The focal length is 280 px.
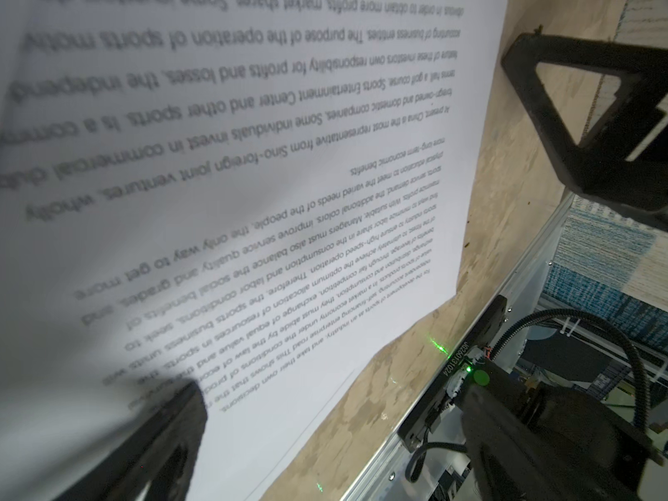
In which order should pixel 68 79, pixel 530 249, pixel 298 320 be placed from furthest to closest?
1. pixel 530 249
2. pixel 298 320
3. pixel 68 79

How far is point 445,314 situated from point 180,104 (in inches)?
8.46

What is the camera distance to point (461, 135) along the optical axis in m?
0.132

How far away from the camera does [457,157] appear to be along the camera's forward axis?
0.137 metres

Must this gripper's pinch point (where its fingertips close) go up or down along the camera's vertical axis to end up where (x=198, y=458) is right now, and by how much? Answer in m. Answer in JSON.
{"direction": "down", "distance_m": 0.026}

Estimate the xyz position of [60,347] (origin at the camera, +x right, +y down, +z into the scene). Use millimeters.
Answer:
(-64, 21, 68)

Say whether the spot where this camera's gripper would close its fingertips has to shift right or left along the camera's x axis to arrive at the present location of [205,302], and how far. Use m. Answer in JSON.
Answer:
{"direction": "left", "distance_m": 0.041}

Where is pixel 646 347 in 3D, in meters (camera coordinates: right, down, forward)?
(0.545, 0.159, 0.471)

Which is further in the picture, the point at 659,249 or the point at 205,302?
the point at 659,249

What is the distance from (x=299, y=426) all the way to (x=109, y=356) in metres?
0.104

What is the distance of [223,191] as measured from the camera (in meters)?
0.075

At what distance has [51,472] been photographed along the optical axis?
7.8cm

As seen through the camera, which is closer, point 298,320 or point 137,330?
point 137,330

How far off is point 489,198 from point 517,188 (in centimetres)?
4.9

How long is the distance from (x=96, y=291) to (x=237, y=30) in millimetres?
65

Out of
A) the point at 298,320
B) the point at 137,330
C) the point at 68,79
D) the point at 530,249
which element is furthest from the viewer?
the point at 530,249

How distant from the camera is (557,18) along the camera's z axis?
5.84 inches

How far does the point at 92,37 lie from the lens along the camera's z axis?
50mm

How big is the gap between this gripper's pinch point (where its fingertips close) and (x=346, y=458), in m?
0.153

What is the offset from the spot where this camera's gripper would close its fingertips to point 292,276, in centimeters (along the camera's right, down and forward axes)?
(-1.7, -4.1, 0.8)

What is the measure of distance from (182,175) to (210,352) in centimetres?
5.6

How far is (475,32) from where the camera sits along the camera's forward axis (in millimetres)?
107

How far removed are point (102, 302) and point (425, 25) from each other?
0.395 feet

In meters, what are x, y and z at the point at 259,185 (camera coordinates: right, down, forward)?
(-0.021, -0.017, 0.080)

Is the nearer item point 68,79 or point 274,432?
point 68,79

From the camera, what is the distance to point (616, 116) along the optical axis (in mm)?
129

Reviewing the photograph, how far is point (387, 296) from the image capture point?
0.150 m
